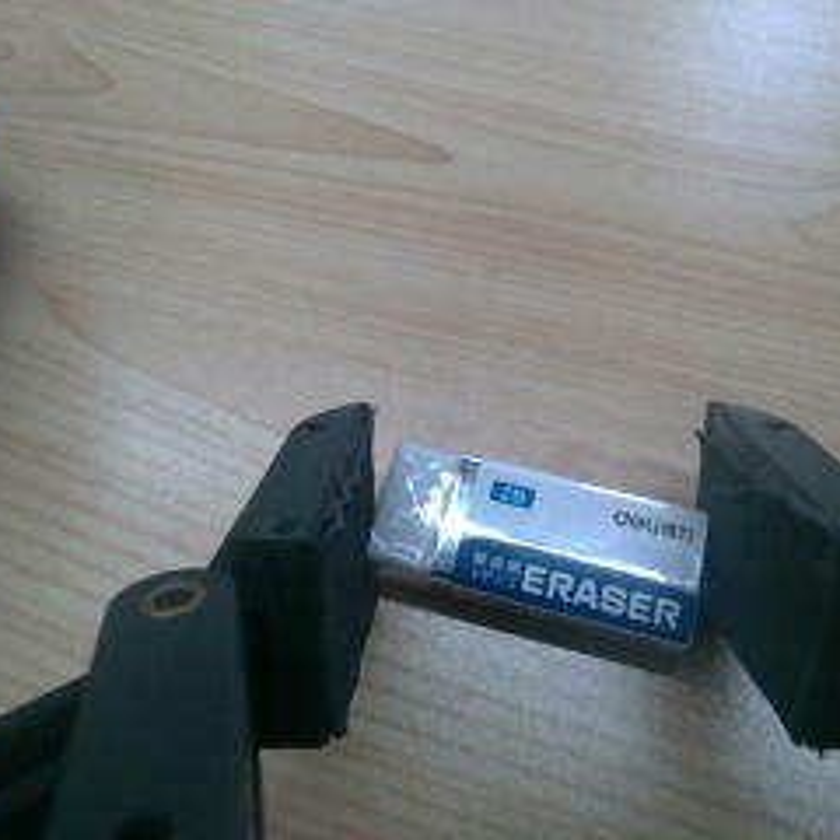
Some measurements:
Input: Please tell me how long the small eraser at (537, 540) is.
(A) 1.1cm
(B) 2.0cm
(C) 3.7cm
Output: C
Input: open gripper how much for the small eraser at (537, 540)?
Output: 1.5cm
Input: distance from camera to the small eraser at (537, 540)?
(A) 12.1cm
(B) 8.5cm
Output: B
